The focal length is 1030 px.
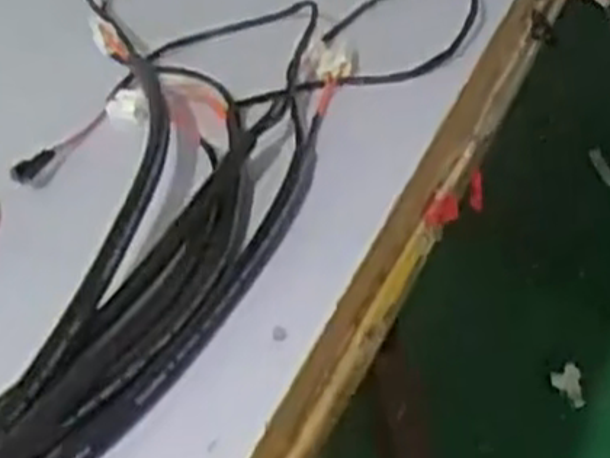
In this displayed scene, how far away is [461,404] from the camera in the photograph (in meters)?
1.376

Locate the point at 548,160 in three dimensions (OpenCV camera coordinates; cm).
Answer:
(30.9, -8.7, 128.6)

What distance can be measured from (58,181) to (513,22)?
219 millimetres

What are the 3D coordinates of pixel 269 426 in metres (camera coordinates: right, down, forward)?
(-0.010, 0.060, 0.319)

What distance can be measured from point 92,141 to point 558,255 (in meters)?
1.049

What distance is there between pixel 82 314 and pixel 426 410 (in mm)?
1077

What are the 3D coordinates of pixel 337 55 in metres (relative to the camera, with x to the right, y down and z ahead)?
(0.015, -0.077, 0.460)

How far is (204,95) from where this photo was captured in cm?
46.7

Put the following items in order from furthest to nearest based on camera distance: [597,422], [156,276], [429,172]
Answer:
[597,422]
[429,172]
[156,276]

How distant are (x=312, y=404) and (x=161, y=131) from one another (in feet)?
0.472

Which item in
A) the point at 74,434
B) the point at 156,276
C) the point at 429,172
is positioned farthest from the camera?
the point at 429,172

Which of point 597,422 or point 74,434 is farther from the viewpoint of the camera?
point 597,422

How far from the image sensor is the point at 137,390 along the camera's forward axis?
1.079 ft

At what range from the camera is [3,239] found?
43.2 centimetres

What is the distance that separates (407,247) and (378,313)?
0.116ft

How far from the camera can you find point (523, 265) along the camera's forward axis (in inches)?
54.37

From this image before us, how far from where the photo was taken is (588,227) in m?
1.401

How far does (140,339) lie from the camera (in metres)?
0.341

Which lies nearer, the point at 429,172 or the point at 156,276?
the point at 156,276

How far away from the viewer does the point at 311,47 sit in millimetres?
465

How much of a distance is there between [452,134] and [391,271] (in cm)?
8.2

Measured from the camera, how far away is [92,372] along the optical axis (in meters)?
0.334
